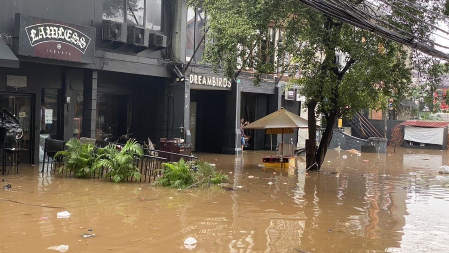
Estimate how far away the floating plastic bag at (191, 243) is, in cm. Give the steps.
Opposite edges: (183, 242), (197, 242)
Physical size: about 20.6 cm
Size in pixels = 197 - 183 = 14 px
Focal length: about 510 px
Distance from the camera = focal length * physical size / size in pixels = 510 * 20.6 / 14 = 750.4 cm
